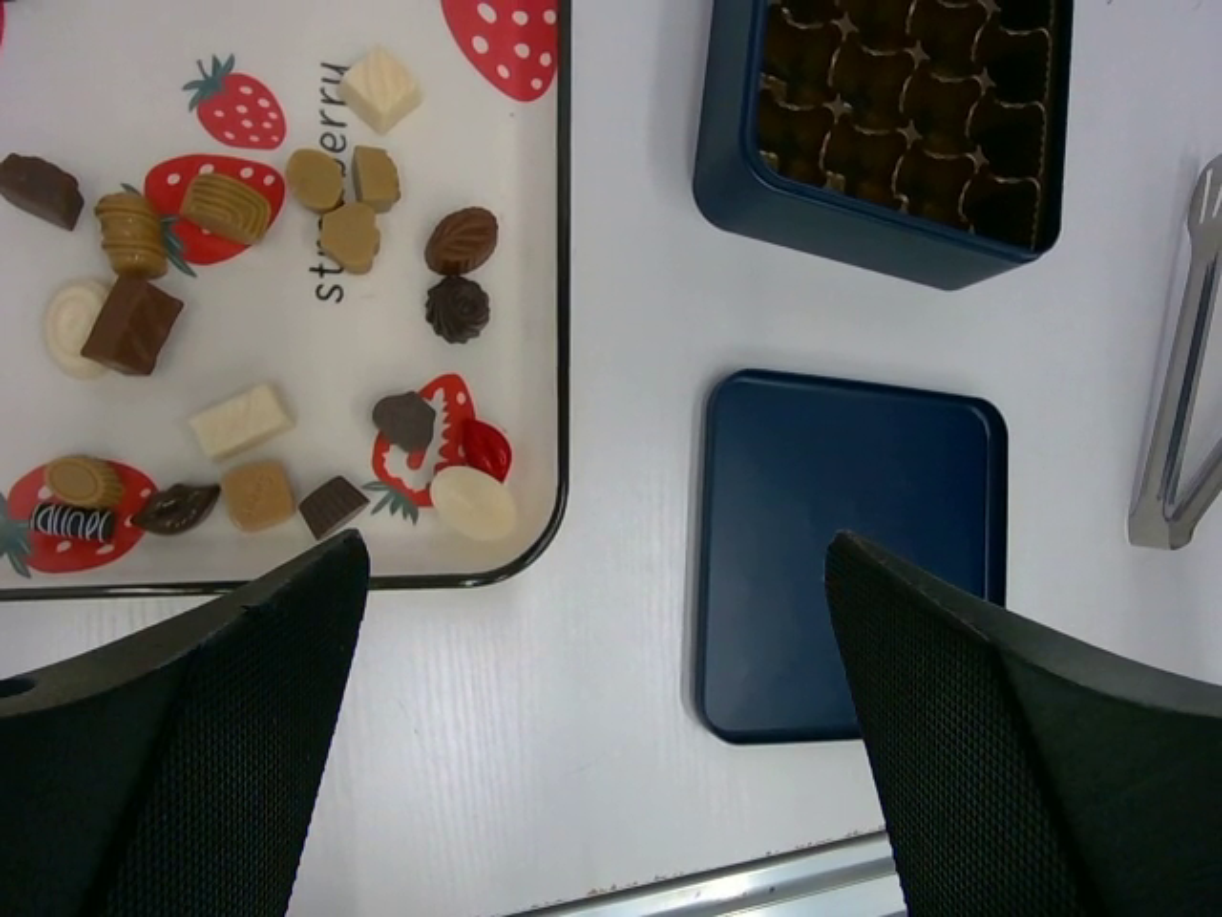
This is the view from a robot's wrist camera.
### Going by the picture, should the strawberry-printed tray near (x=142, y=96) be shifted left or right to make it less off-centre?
right

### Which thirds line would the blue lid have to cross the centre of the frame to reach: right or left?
left

